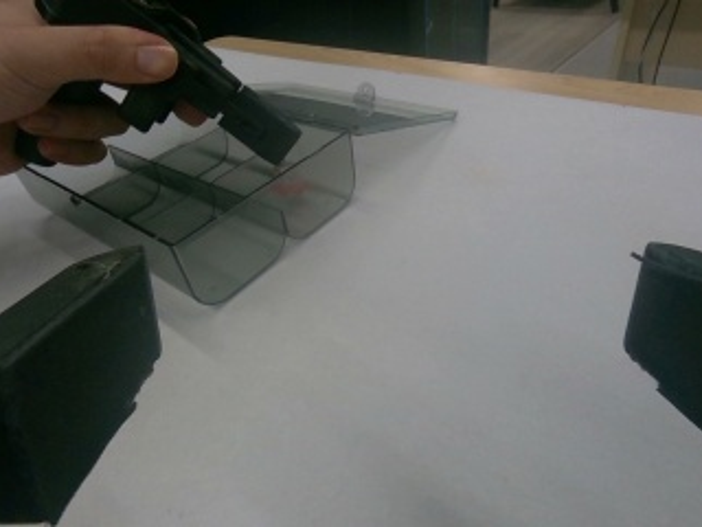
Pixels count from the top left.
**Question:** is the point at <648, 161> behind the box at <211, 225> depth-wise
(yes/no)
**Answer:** yes

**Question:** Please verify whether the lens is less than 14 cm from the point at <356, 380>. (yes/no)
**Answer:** no

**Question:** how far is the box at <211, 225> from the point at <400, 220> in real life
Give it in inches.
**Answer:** ~4.3 in

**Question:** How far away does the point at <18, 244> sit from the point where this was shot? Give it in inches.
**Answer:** ~11.9 in

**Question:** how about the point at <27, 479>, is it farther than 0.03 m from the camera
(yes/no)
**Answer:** yes

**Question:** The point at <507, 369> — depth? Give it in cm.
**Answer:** ~18.5 cm

